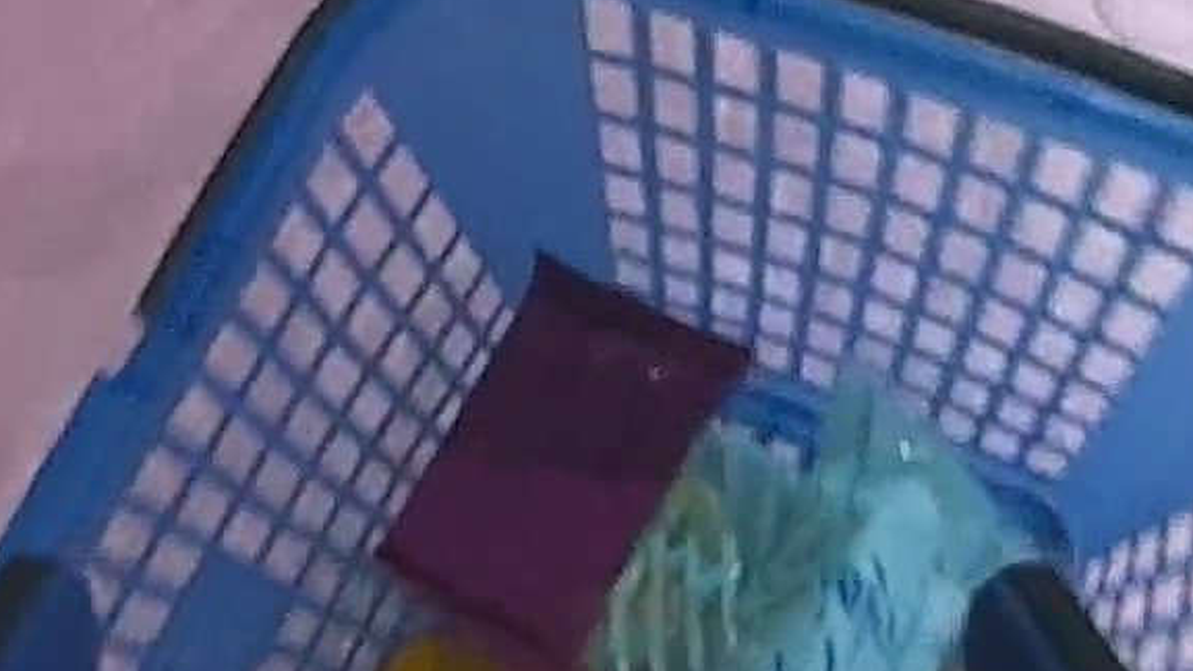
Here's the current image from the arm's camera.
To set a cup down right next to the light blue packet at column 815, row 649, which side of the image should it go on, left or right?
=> right
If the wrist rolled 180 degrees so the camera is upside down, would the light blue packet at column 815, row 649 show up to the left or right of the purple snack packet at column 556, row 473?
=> left
